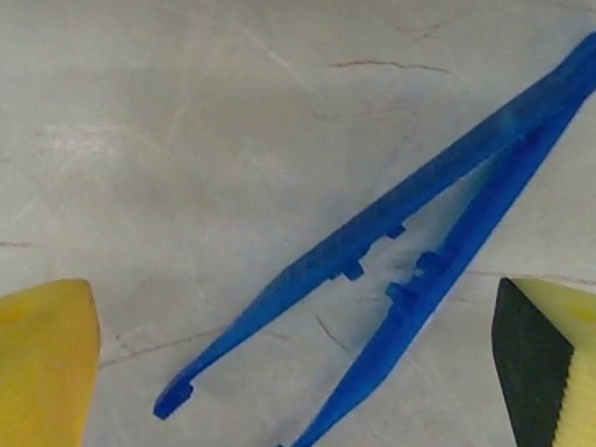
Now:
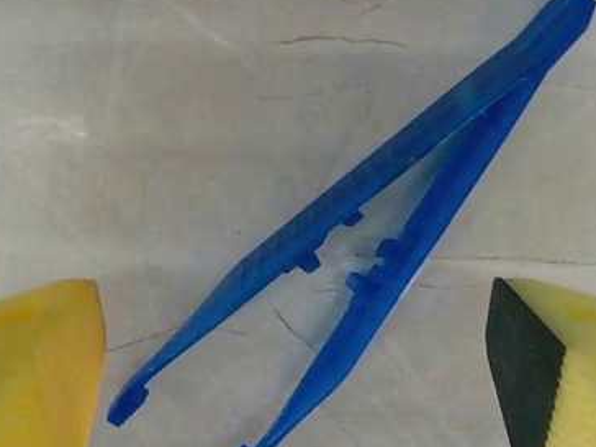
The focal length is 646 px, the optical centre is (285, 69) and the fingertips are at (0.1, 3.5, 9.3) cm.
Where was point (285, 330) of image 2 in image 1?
[325, 336]
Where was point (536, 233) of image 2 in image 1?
[566, 253]
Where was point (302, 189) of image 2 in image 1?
[349, 202]
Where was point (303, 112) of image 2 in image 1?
[353, 130]
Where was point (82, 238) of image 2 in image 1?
[140, 239]
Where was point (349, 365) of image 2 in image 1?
[384, 372]
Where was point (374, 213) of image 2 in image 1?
[416, 227]
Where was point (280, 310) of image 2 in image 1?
[322, 316]
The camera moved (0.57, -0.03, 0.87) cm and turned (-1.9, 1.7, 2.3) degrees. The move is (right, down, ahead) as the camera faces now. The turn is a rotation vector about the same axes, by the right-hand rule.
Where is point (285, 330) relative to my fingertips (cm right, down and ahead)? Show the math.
Match in image 1: (325, 336)
Lens distortion: small
Without the rotation = (325, 336) rotated by (1.9, -1.7, -2.3) degrees = (315, 309)
Parallax in x = 315 - 285 = 30 px
Pixels from centre = 315 - 285 = 30 px
Depth = (focal length * move right - pixels from centre * move ahead) / parallax = (646 * 0.57 - 30 * 0.87) / 30 = (368.22 - 26.1) / 30 = 342.12 / 30 = 11.4 cm
Right of the camera = (x - centre x) * depth / focal length = (285 - 285) * 11.4 / 646 = 0.0 cm
Down from the camera = (y - centre y) * depth / focal length = (330 - 69) * 11.4 / 646 = 4.6 cm
From the fingertips = (right, down, depth) - fingertips = (0.0, 4.6, 11.4) - (0.1, 3.5, 9.3) = (-0.1, 1.1, 2.1) cm
Would the fingertips close on that exact spot? no
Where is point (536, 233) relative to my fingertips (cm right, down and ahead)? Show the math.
Match in image 1: (566, 253)
Lens distortion: small, but there's too little parallax to triangulate reliably
Estimated depth ~ 10.4 cm
Right of the camera = (x - centre x) * depth / focal length = (536 - 285) * 10.4 / 646 = 4.0 cm
Down from the camera = (y - centre y) * depth / focal length = (233 - 69) * 10.4 / 646 = 2.6 cm
From the fingertips = (right, down, depth) - fingertips = (4.0, 2.6, 10.4) - (0.1, 3.5, 9.3) = (3.9, -0.9, 1.1) cm
Would the fingertips close on that exact spot? maybe
